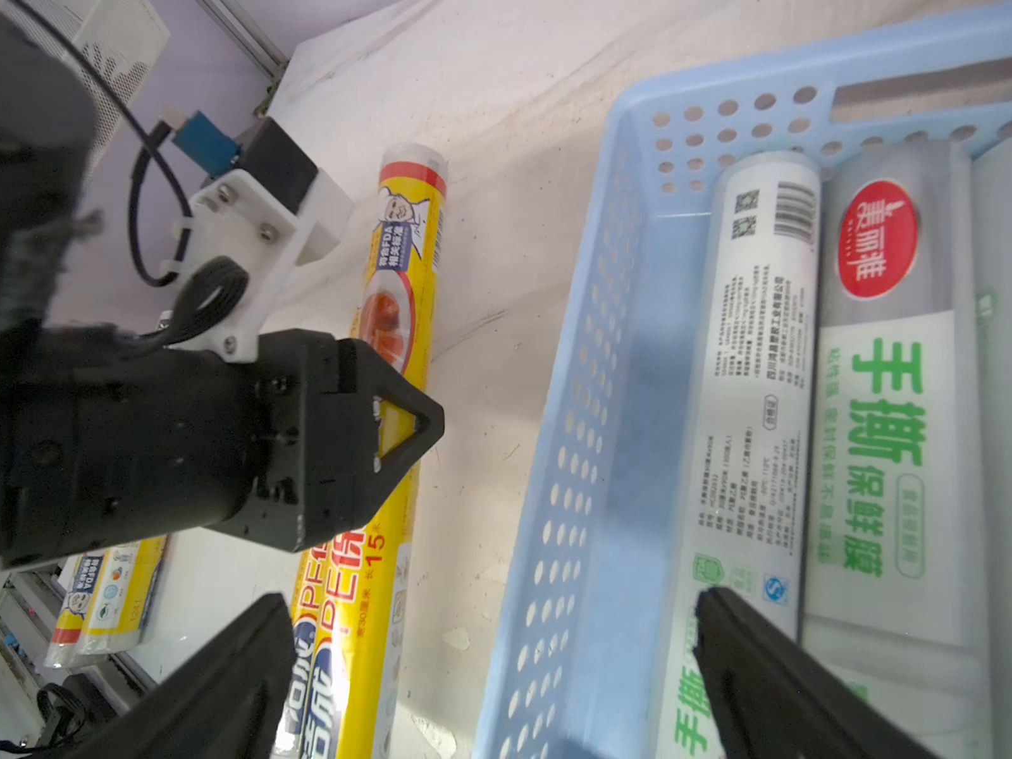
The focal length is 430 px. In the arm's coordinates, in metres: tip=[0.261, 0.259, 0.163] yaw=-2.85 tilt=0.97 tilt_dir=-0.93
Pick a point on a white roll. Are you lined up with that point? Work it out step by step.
White roll: pixel (877, 460)
Going straight down, the gripper lands at: (623, 596)
Offset right in the image: about 0.104 m
Offset up in the image: about 0.045 m
Image right, in the arm's axes = (cos(yaw), sin(yaw)) = (cos(-2.85), sin(-2.85)) = (-0.958, -0.287)
Image up, in the arm's axes = (-sin(yaw), cos(yaw)) = (0.287, -0.958)
Move = offset right * image right + offset up * image up = 0.104 * (-0.958, -0.287) + 0.045 * (0.287, -0.958) = (-0.087, -0.073) m
Target = tip + move = (0.261, 0.259) + (-0.087, -0.073) = (0.174, 0.186) m
Distance to move = sqrt((-0.087)^2 + (-0.073)^2) = 0.114 m
Lined up (within 0.02 m)? 0.114 >= 0.02, so no
